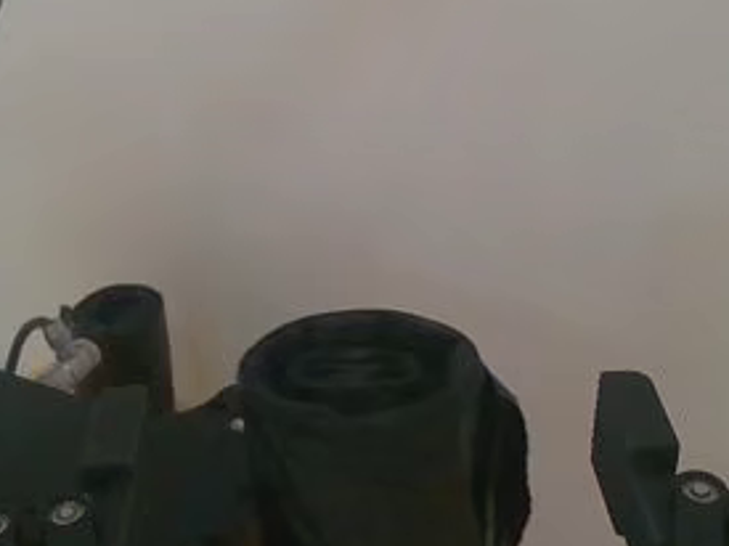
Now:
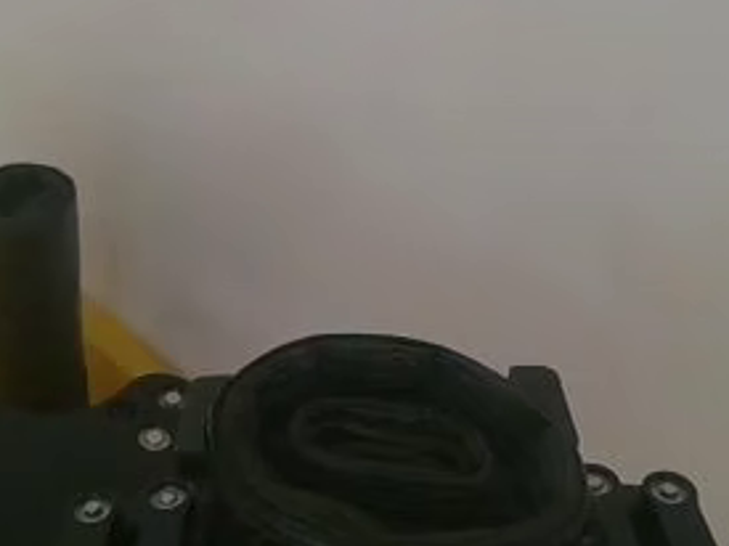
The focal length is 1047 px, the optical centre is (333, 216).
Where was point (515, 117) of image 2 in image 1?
[505, 188]
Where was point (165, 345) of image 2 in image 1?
hidden
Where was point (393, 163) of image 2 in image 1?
[418, 240]
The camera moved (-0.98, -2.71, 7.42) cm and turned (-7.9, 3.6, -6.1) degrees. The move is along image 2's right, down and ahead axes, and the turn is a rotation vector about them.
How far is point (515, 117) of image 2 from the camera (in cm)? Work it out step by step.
Match in image 1: (505, 188)
Lens distortion: small
Corrected for the turn = (505, 188) rotated by (7.9, -3.6, 6.1) degrees = (449, 58)
Disparity in x = 449 - 515 = -66 px
Pixels from centre = 449 - 333 = 116 px
Depth = (focal length · move right - pixels from centre · move ahead) / disparity = (1047 · (-0.98) - 116 · 7.42) / (-66) = (-1026.06 - 860.72) / (-66) = -1886.78 / (-66) = 28.6 cm
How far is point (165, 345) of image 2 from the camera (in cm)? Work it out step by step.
Match in image 1: hidden, so can't triangulate
Depth ≈ 45.9 cm
